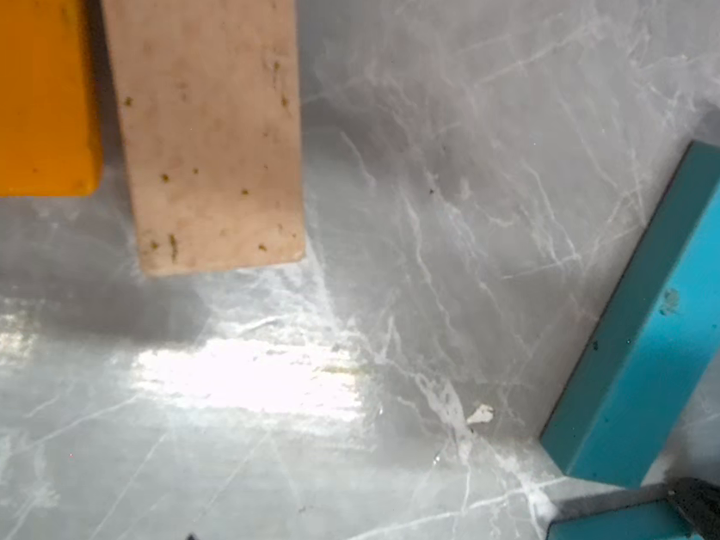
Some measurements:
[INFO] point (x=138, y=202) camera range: 4 inches
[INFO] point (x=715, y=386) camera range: 7 inches
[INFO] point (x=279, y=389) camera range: 5 inches
